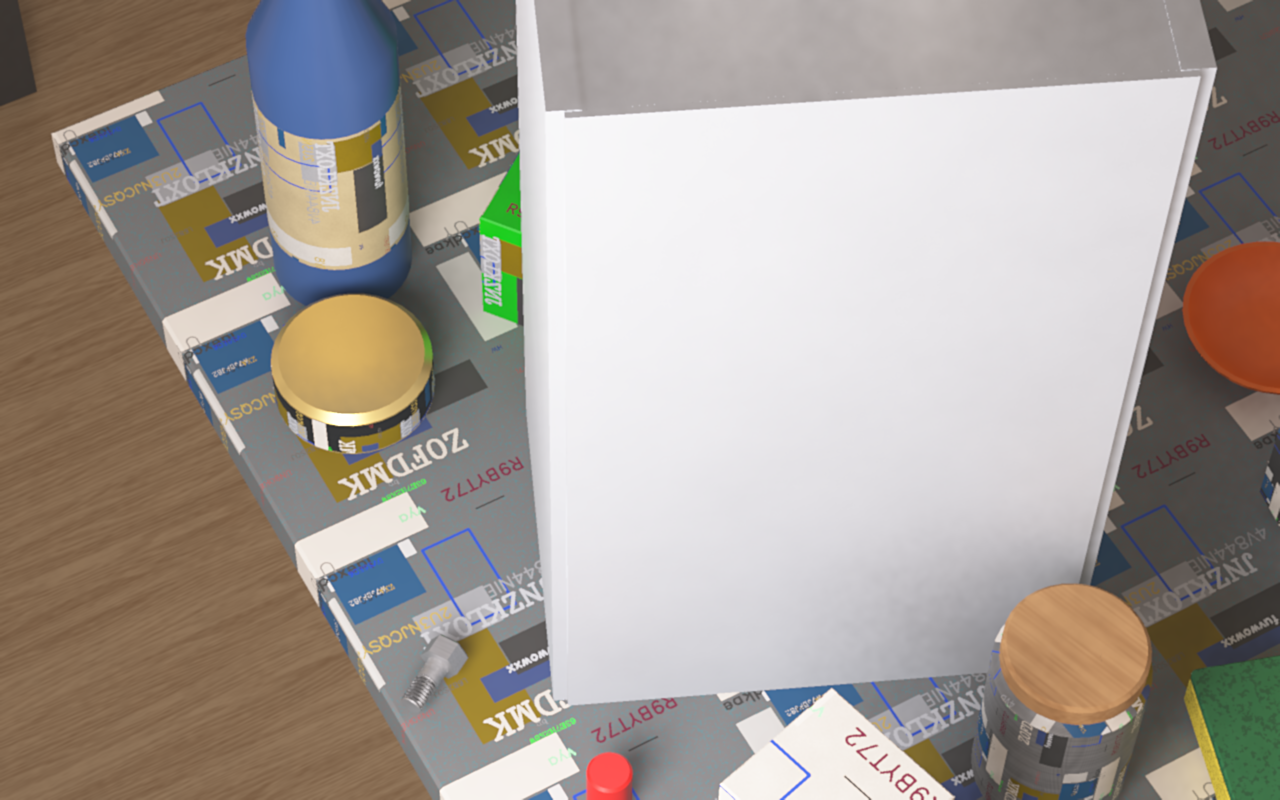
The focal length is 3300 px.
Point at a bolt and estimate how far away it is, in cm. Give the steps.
Position in the image: (434, 670)
Endpoints: (408, 708), (454, 641)
Span in the image = √((454 - 408)² + (708 - 641)²) = 81 px
True span ≈ 4.2 cm
Depth = focal length · true span / span in the image = 3300 · 4.2 / 81 = 171.1 cm
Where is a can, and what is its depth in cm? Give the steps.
Position in the image: (353, 373)
Endpoints: (273, 383), (432, 363)
Span in the image = √((432 - 273)² + (383 - 363)²) = 160 px
True span ≈ 8.4 cm
Depth = focal length · true span / span in the image = 3300 · 8.4 / 160 = 173.2 cm
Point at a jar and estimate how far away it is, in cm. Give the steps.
Position in the image: (1063, 697)
Endpoints: (986, 682), (1142, 713)
Span in the image = √((1142 - 986)² + (713 - 682)²) = 159 px
True span ≈ 7.4 cm
Depth = focal length · true span / span in the image = 3300 · 7.4 / 159 = 153.6 cm
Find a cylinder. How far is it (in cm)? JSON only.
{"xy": [609, 778], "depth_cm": 160.3}
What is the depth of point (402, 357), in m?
1.736
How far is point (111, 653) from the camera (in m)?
2.534
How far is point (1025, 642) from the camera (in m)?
1.543
